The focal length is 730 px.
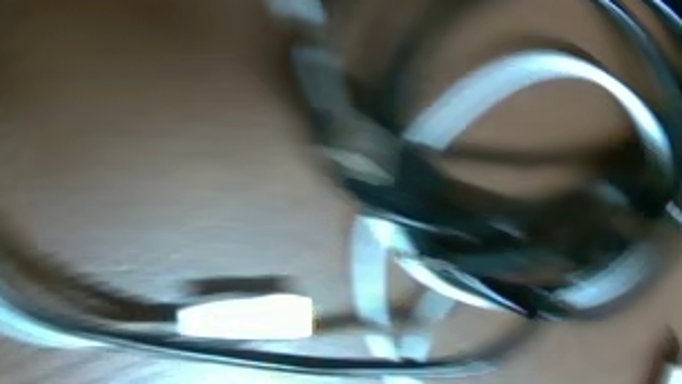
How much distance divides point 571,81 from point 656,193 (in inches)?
1.69

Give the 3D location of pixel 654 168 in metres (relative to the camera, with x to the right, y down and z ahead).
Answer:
(0.088, -0.006, 0.206)

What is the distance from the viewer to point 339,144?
179 mm

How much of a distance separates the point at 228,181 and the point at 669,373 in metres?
0.147

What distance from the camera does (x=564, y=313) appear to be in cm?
20.5

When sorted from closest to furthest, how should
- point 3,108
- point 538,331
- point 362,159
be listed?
point 3,108 → point 362,159 → point 538,331

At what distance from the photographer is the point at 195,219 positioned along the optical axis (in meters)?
0.172

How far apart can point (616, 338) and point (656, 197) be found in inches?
1.67

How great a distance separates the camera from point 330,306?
0.606 ft

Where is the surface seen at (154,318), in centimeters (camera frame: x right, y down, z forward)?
(-4.5, 3.0, 17.2)

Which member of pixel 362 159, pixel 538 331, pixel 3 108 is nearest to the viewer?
pixel 3 108

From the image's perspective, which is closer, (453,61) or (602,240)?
(453,61)

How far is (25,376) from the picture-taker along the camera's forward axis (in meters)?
0.166

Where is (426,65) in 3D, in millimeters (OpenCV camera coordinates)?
(21, -31, 183)

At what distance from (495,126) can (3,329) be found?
0.130 meters

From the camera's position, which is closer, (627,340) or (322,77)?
(322,77)

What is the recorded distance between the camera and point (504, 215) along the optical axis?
0.639 ft

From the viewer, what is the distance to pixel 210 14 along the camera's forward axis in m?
0.166

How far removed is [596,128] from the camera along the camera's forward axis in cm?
19.9

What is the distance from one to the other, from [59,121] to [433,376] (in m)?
0.115

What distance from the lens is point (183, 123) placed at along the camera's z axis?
16.8cm

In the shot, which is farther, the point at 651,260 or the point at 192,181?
the point at 651,260

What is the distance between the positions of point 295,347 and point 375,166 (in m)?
0.050
